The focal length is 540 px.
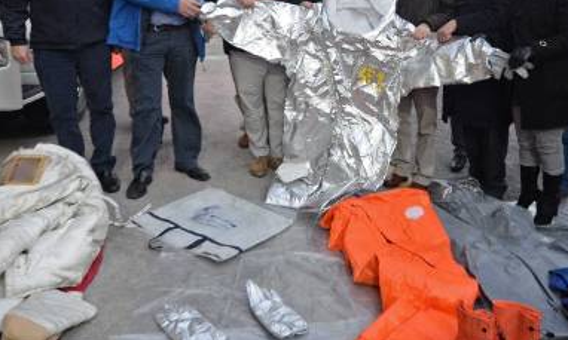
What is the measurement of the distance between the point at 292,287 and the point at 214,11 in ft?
5.87

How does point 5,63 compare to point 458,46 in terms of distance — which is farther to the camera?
point 5,63

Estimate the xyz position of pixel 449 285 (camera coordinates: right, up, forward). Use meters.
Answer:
(0.69, -0.48, 2.21)

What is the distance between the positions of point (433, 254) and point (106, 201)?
1875 millimetres

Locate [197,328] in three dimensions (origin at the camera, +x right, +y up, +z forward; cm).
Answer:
(-33, -62, 226)

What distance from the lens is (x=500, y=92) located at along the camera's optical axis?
310cm

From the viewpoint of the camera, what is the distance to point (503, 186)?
3.38m

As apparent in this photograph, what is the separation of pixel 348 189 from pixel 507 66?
4.00 feet

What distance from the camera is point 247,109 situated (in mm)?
3813

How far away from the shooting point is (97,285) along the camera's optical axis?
106 inches

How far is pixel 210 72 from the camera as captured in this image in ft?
26.1

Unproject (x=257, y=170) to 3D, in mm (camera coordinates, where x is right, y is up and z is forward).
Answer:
(-177, 7, 3940)

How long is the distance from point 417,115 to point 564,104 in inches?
39.2

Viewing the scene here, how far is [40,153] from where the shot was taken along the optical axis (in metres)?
3.03

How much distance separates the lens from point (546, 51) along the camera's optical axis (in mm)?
2586

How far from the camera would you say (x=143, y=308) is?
2484mm

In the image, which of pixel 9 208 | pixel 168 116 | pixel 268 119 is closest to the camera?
pixel 9 208

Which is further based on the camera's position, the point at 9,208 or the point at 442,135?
the point at 442,135

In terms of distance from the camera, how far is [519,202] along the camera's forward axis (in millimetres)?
3189

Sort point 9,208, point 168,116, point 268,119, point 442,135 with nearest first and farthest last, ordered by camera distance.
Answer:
point 9,208 → point 268,119 → point 442,135 → point 168,116

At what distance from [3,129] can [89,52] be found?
2.20m

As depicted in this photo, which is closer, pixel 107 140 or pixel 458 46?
pixel 458 46

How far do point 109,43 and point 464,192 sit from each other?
237cm
